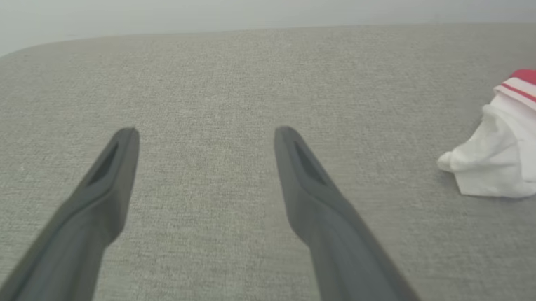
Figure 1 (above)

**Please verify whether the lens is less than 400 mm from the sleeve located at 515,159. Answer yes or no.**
Yes.

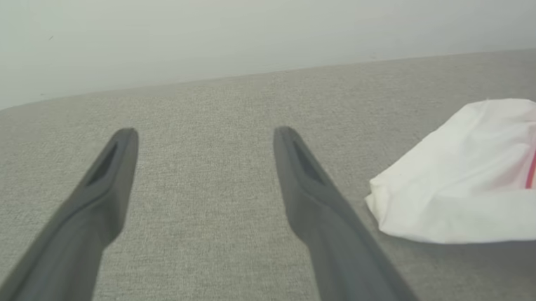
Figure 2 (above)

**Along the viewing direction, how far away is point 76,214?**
71 mm.

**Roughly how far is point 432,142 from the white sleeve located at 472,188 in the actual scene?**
44 mm.

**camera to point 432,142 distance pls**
267 mm.

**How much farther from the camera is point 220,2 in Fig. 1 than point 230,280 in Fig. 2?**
339 mm.

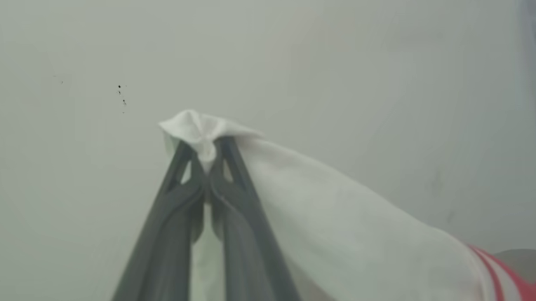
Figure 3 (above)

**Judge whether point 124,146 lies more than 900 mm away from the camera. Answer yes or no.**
No.

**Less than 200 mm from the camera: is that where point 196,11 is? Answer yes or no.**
No.

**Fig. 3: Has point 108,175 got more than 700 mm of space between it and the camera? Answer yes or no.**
No.

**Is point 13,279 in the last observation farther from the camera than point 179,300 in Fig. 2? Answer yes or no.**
Yes.

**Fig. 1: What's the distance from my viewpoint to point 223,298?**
173 mm.

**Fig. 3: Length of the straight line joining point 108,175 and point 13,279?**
183 mm.

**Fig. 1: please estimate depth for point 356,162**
234 mm.

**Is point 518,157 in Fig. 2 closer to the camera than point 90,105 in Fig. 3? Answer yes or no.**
Yes.

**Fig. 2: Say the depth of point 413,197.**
241 mm.

